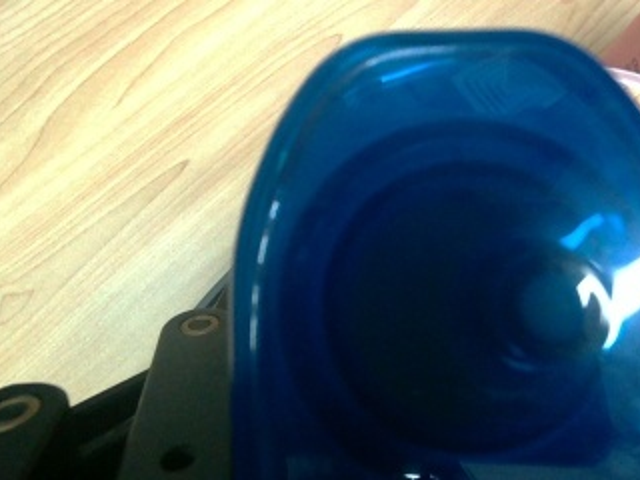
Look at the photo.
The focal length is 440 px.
> Tell me how far it is between the bench seen at (87, 151) and the spot at (25, 29). Use meters.
0.077
> Is it more than 0.38 m from the camera to the spot at (109, 47)? (yes/no)
No.
> Looking at this photo, what's the depth of the bench seen at (87, 151) (meters)?
0.215
> Looking at this photo, would you say the spot at (131, 371) is nearer to the camera than the spot at (25, 29)? (yes/no)
Yes.
> How far away from the viewer does the spot at (61, 351) sit (meters)?
0.199
> Estimate how far from the lens the spot at (13, 217) is. Use meters.
0.212
> Please tell me the depth of the spot at (25, 375) as seen from the camera. Use meters.
0.198
